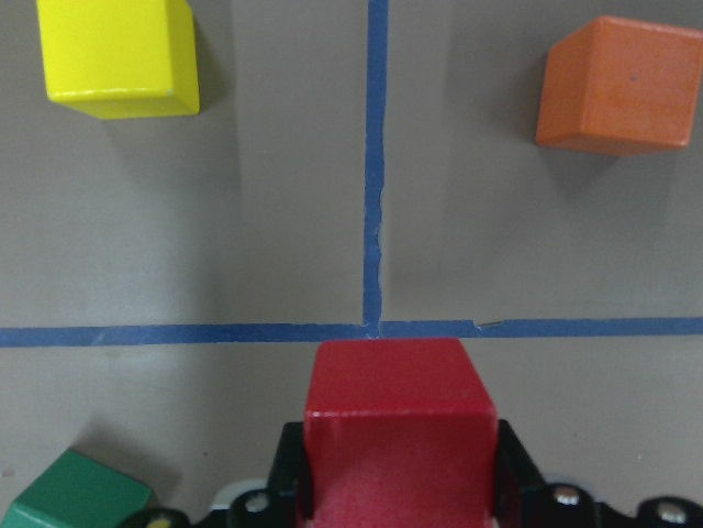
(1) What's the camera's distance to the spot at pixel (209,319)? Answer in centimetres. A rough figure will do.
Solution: Its depth is about 26 centimetres.
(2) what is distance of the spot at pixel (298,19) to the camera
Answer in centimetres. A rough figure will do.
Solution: It's about 25 centimetres away.
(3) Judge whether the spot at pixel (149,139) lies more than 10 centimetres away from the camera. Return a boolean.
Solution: true
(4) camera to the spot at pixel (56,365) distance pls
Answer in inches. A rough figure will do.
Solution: Looks like 10 inches.
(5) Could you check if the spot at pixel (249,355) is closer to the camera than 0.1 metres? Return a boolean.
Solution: false
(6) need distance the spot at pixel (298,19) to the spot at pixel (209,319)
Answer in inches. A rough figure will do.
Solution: ~6 inches
